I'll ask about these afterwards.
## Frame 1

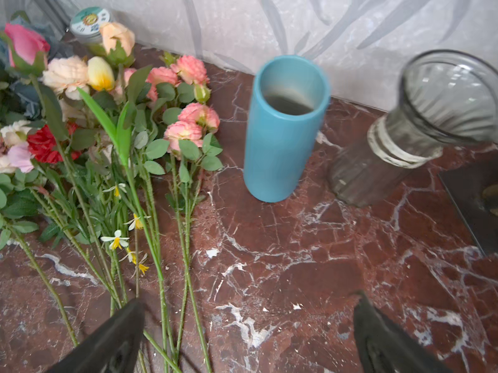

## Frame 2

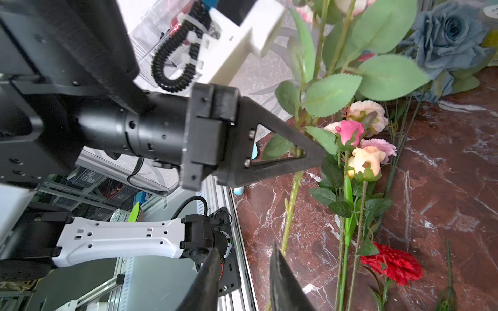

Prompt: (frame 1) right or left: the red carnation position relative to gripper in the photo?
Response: left

